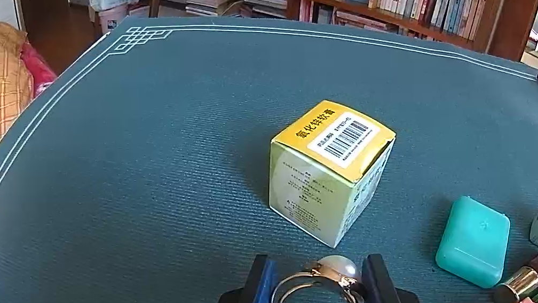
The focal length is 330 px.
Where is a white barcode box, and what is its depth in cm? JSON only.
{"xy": [327, 160], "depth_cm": 13.7}
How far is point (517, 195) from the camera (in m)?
0.210
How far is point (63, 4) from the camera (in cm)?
295.0
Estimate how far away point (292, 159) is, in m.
0.143
